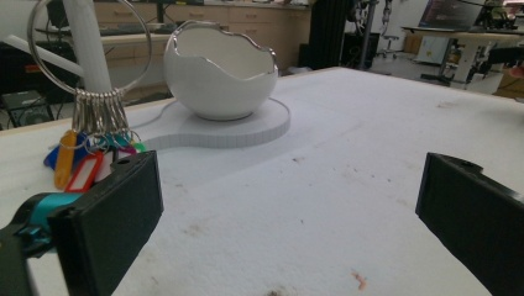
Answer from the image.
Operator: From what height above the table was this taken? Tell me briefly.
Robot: The lens's height over the table is 5.3 inches.
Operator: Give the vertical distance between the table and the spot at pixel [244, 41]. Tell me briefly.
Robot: The spot at pixel [244, 41] is 3.7 inches above the table.
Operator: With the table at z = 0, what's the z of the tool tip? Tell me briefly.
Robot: To bring its tips level with the table, the hand must descend 3.0 inches.
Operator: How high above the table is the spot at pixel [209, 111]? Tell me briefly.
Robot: Measured up from the table, the spot at pixel [209, 111] is at 1.3 inches.
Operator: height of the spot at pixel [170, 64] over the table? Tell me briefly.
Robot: The spot at pixel [170, 64] is 3.2 inches above the table.
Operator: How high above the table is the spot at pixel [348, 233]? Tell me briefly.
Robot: Measured up from the table, the spot at pixel [348, 233] is at 0.0 inches.
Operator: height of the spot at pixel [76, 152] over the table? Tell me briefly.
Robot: The spot at pixel [76, 152] is 1.0 inches above the table.
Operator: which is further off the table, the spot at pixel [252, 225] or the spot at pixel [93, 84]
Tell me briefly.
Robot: The one that's higher is the spot at pixel [93, 84].
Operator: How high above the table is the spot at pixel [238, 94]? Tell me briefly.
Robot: The spot at pixel [238, 94] is 2.1 inches above the table.
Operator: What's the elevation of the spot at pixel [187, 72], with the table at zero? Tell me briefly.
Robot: The spot at pixel [187, 72] is 3.0 inches above the table.
